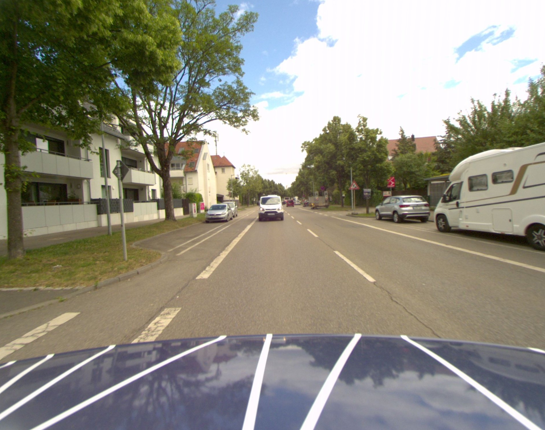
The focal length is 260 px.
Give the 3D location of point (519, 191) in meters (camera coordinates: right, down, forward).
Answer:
(6.80, -0.66, 7.28)

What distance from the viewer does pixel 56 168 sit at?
14262 millimetres

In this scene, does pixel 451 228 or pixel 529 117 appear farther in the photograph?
pixel 529 117

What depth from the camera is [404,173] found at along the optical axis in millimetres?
32097

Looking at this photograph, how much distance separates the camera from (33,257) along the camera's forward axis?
26.6 feet

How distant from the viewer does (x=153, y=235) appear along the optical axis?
13.0 m

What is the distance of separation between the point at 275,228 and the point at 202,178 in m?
29.8

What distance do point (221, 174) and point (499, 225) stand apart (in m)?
63.4

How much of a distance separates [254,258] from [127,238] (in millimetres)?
7555

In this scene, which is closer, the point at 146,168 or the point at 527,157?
the point at 527,157

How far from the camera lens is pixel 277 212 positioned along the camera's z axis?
2131 centimetres

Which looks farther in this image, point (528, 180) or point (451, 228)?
point (451, 228)

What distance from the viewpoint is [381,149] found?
2031 cm

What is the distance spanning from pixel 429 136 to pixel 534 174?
50.1 metres

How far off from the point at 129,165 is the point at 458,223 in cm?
2528

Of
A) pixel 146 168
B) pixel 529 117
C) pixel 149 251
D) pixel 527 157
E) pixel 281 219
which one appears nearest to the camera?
pixel 527 157

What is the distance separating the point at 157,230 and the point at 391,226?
13.1 m

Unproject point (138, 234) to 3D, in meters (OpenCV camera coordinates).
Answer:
(-6.62, 0.96, 12.89)

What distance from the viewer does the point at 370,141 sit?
826 inches

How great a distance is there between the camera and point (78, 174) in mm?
15911

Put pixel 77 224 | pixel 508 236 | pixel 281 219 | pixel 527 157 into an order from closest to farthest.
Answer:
1. pixel 527 157
2. pixel 508 236
3. pixel 77 224
4. pixel 281 219

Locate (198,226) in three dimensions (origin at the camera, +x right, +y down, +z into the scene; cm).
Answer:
(-537, 77, 1881)

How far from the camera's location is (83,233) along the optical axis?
47.7 ft
